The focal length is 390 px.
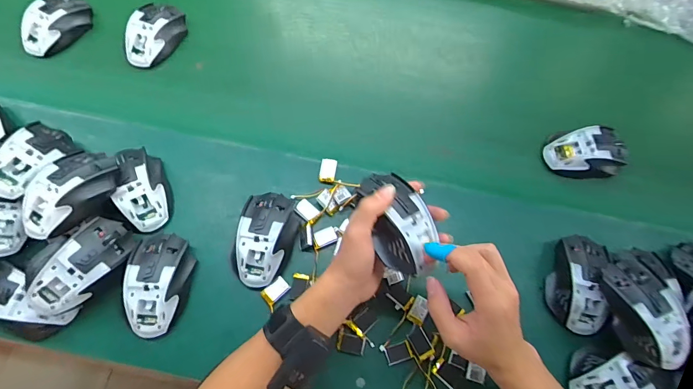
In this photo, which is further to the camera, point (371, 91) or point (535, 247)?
point (371, 91)

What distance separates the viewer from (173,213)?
512 mm

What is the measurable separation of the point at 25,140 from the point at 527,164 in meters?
0.66

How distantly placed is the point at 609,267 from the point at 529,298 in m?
0.10

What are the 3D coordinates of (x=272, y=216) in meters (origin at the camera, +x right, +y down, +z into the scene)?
(-0.092, 0.027, 0.485)

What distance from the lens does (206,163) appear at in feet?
1.81

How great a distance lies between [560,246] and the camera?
0.50 m

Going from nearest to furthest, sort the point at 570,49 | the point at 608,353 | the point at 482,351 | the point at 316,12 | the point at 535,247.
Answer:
the point at 482,351
the point at 608,353
the point at 535,247
the point at 316,12
the point at 570,49

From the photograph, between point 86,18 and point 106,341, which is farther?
point 86,18

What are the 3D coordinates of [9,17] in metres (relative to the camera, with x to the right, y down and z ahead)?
(-0.555, -0.292, 0.643)

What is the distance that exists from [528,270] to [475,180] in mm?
142

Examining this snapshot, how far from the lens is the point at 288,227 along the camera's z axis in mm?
486

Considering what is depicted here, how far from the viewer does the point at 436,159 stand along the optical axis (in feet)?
1.93

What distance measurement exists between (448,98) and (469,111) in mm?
39

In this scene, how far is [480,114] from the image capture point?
60.7 cm

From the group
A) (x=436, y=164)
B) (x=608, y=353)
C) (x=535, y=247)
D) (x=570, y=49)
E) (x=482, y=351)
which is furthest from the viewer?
(x=570, y=49)

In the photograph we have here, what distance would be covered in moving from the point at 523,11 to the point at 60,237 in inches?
33.44

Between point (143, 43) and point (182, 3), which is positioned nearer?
point (143, 43)

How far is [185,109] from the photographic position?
0.66 m

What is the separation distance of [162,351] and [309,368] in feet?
0.56

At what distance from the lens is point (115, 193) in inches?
18.91

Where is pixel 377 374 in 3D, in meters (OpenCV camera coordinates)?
(0.036, 0.210, 0.453)

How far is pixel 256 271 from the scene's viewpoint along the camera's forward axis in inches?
18.79
